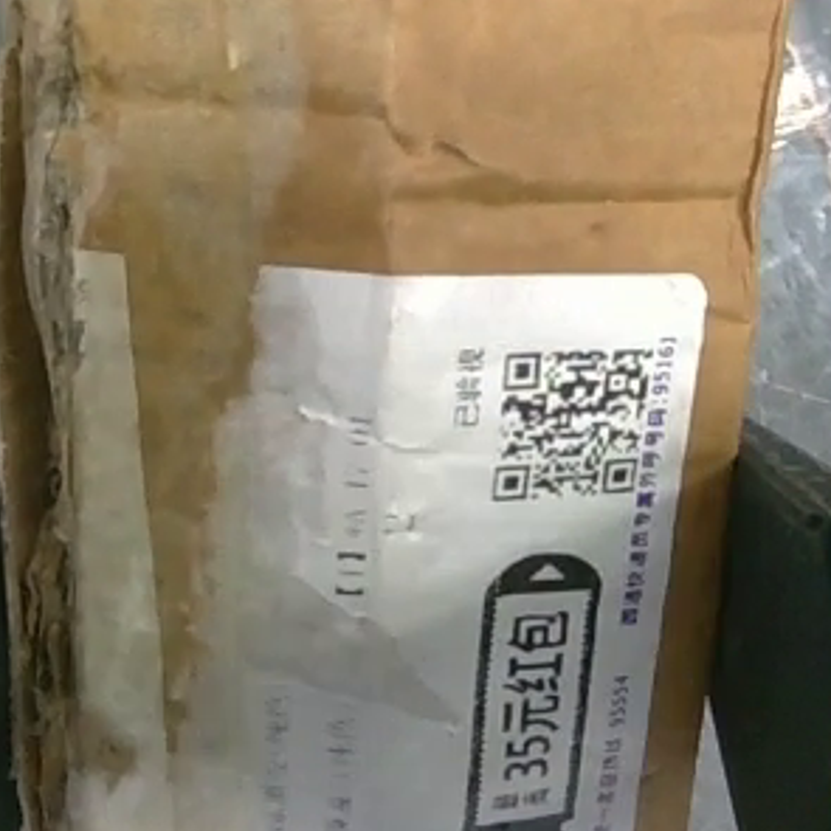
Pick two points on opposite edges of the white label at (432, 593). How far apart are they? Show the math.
Actual size ≈ 4.6 cm
Opposite edges: (240, 572), (660, 618)
Size in pixels = √((660 − 240)² + (618 − 572)²) = 423 px
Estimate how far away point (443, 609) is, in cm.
11.2
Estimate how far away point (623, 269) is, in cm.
10.8
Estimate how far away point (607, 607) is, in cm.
11.7
